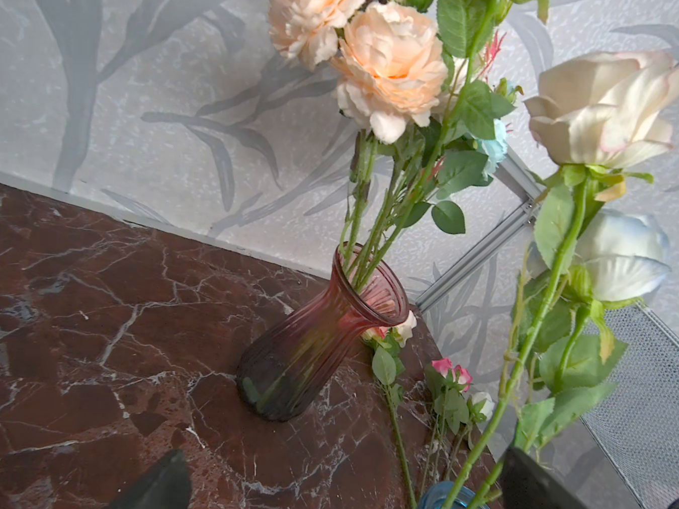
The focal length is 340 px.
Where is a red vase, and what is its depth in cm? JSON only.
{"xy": [290, 360], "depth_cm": 37.7}
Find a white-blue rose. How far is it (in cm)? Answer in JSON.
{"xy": [622, 249], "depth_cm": 20.9}
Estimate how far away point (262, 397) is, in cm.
39.3
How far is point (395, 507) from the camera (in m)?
0.465
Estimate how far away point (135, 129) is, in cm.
43.4
